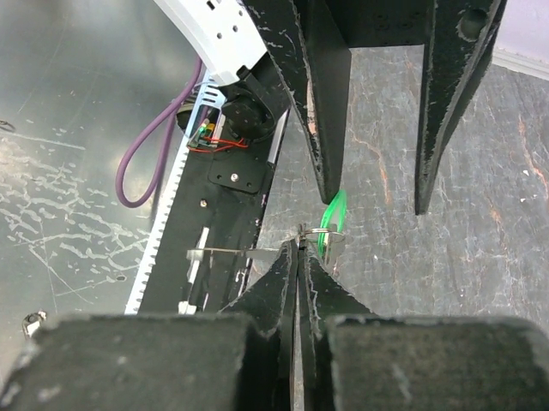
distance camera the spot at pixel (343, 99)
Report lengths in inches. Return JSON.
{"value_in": 6.6}

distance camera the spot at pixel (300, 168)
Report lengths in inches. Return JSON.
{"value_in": 20.4}

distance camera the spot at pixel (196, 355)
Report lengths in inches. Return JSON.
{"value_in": 1.3}

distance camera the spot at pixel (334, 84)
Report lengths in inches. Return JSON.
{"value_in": 6.2}

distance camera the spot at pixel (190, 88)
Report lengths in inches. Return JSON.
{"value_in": 20.3}

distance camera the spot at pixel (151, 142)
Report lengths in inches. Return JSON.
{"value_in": 19.9}

